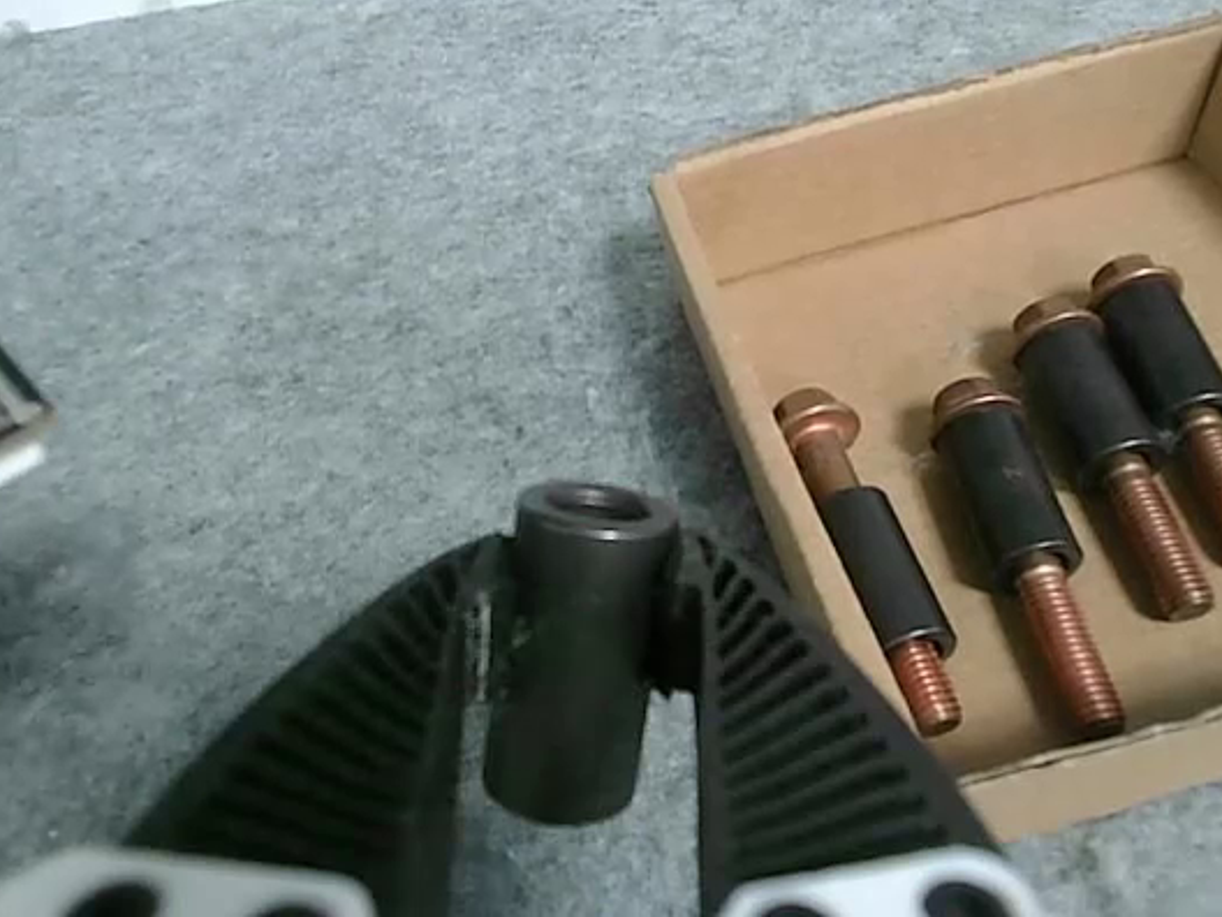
| the black sleeve real width (cm) | 2.1 |
| the black sleeve overall length (cm) | 4.0 |
| closer one (the black sleeve, the cardboard box) | black sleeve |
| measured distance the black sleeve at (572,712) to the cardboard box at (915,179) (cm) | 18.3 |
